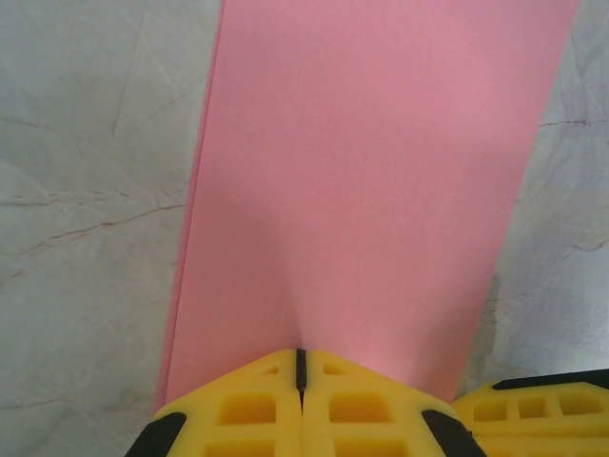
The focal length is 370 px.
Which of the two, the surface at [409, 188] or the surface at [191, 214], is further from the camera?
the surface at [409, 188]
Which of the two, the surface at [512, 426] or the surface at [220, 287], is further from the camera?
the surface at [512, 426]
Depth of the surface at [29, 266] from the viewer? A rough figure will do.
6 centimeters
